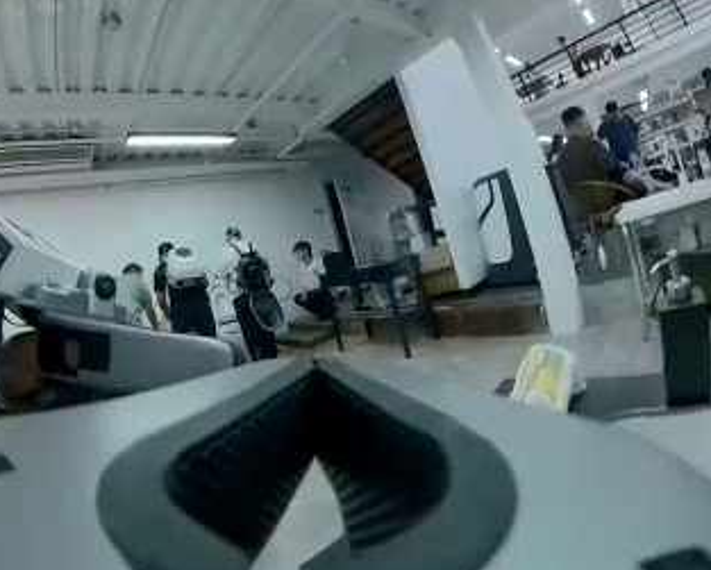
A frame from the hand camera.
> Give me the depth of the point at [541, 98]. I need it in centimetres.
about 594.7 centimetres
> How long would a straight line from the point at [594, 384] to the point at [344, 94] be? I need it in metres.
about 3.363 metres
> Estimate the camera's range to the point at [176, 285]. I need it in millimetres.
about 2945 millimetres
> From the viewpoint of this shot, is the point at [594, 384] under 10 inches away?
no
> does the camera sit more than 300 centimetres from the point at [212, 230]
yes
